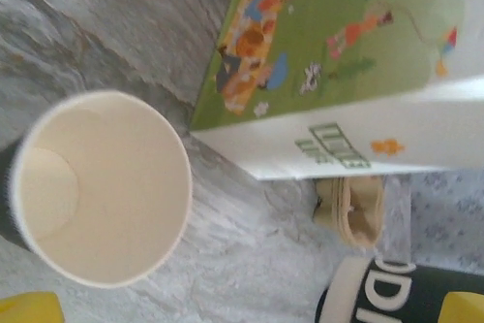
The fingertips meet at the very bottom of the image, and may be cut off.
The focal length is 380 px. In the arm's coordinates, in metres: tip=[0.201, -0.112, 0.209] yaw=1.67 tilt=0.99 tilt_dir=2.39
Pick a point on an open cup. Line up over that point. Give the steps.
Open cup: pixel (100, 187)
Going straight down, the gripper lands at: (73, 275)
Error right in the image ≈ 0.050 m
Error up in the image ≈ 0.045 m
Image right, in the arm's axes = (cos(yaw), sin(yaw)) = (cos(1.67), sin(1.67)) = (-0.099, 0.995)
Image up, in the arm's axes = (-sin(yaw), cos(yaw)) = (-0.995, -0.099)
Move = error right · image right + error up · image up = 0.050 · (-0.099, 0.995) + 0.045 · (-0.995, -0.099) = (-0.050, 0.045) m
Target = tip + move = (0.201, -0.112) + (-0.050, 0.045) = (0.151, -0.067) m
Length of the move = √((-0.050)² + 0.045²) = 0.067 m
Lined up before the move (within 0.02 m)? 0.067 ≥ 0.02, so no
